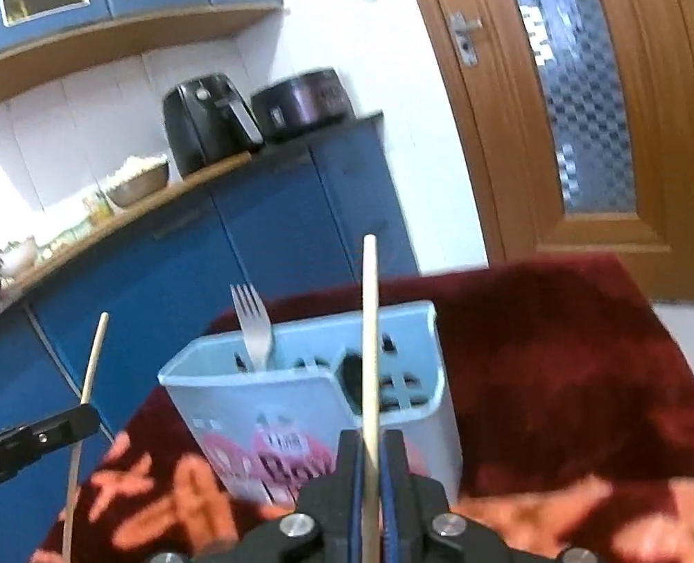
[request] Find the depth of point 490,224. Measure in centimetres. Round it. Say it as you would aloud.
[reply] One hundred forty-two centimetres
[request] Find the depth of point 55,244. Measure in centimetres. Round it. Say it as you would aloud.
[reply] Eighty-eight centimetres
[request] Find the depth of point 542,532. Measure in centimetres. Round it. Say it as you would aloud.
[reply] Nineteen centimetres
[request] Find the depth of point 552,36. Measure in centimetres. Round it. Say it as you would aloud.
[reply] One hundred centimetres
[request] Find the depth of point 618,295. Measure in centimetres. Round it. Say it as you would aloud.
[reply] Thirty-five centimetres
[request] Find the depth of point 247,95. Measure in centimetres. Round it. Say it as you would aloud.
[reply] One hundred sixty-one centimetres
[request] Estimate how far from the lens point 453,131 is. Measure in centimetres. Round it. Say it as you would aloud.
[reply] One hundred thirty-three centimetres
